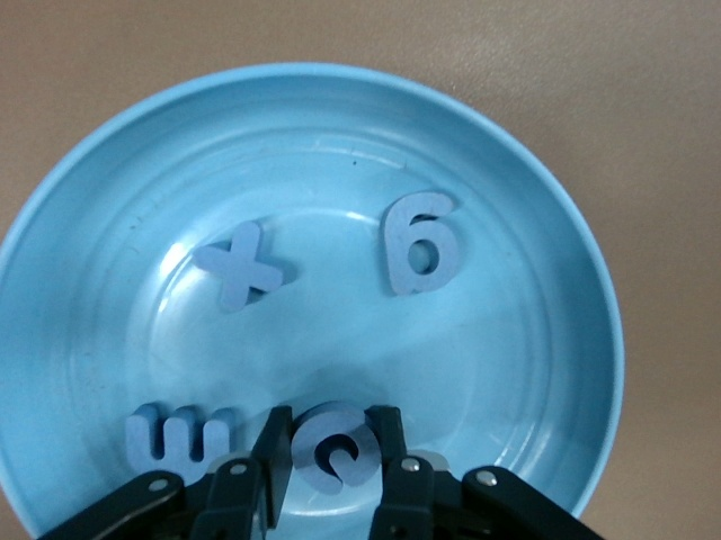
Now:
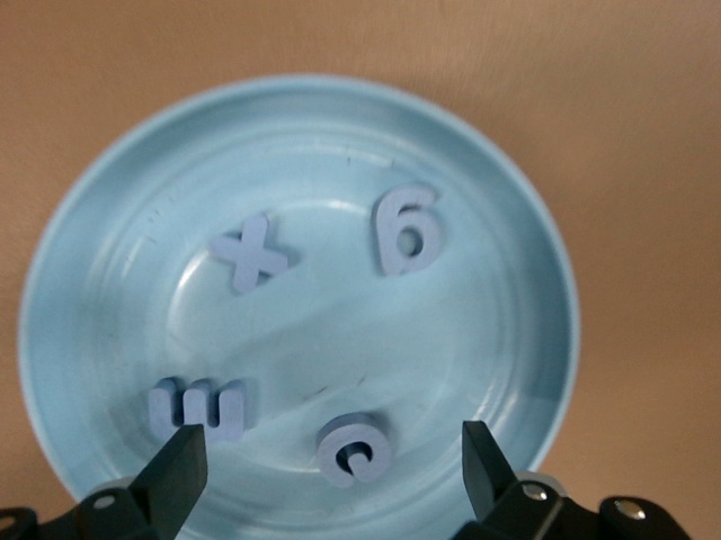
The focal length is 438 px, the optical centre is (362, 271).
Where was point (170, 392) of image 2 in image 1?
[150, 419]
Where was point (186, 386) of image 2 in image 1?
[169, 413]
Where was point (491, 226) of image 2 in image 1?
[520, 240]
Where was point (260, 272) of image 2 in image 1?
[252, 288]
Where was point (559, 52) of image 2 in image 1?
[602, 39]
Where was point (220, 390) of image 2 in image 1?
[205, 420]
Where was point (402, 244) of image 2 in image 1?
[415, 259]
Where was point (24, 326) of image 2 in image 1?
out of view
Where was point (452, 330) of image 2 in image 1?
[472, 359]
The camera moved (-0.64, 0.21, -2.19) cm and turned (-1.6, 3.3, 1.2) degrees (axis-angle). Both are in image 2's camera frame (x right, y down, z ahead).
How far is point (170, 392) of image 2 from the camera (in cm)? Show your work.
Match in image 1: (150, 419)
Lens distortion: small
Without the rotation = (150, 419) rotated by (1.6, -3.3, -1.2) degrees = (123, 414)
Parallax in x = 123 - 170 = -47 px
Pixels from centre = 123 - 362 = -239 px
Depth = (focal length * move right - pixels from centre * move ahead) / parallax = (438 * (-0.64) - (-239) * (-2.19)) / (-47) = (-280.32 - 523.41) / (-47) = -803.73 / (-47) = 17.1 cm
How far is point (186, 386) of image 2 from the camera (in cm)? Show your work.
Match in image 1: (169, 413)
Lens distortion: small
Without the rotation = (169, 413) rotated by (1.6, -3.3, -1.2) degrees = (143, 408)
Parallax in x = 143 - 186 = -43 px
Pixels from centre = 143 - 362 = -219 px
Depth = (focal length * move right - pixels from centre * move ahead) / parallax = (438 * (-0.64) - (-219) * (-2.19)) / (-43) = (-280.32 - 479.61) / (-43) = -759.93 / (-43) = 17.7 cm
